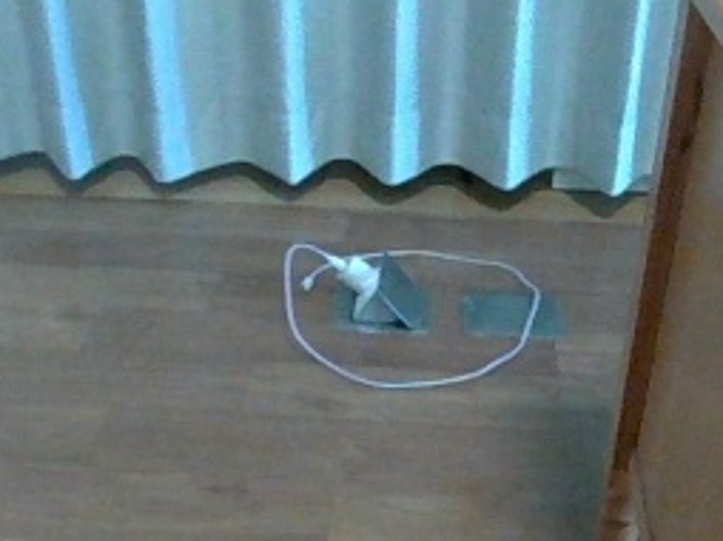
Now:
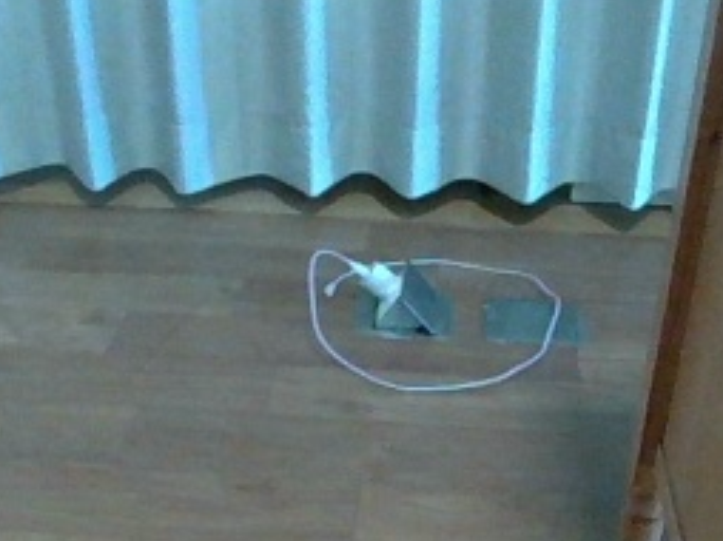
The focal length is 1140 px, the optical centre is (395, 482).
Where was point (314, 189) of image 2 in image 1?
[293, 176]
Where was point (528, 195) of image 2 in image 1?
[508, 181]
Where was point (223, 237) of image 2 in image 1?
[201, 228]
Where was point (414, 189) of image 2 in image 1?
[394, 175]
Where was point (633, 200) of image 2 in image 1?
[613, 187]
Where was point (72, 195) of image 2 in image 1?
[51, 184]
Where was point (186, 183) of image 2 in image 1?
[165, 171]
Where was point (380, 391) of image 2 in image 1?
[357, 388]
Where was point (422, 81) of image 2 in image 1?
[402, 69]
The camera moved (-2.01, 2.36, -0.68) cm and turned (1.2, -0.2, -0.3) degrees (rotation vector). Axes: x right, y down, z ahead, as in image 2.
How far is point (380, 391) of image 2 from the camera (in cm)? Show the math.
Same point in image 1: (357, 388)
Lens distortion: small
Corrected for the turn = (357, 388) rotated by (-1.2, 0.2, 0.3) degrees = (361, 412)
Shift in y = 412 - 391 = 21 px
Pixels from centre = 412 - 482 = -70 px
Depth = (focal length * move down - pixels from centre * move ahead) / shift = (1140 * 2.36 - (-70) * (-0.68)) / 21 = (2690.4 - 47.6) / 21 = 2642.8 / 21 = 125.8 cm
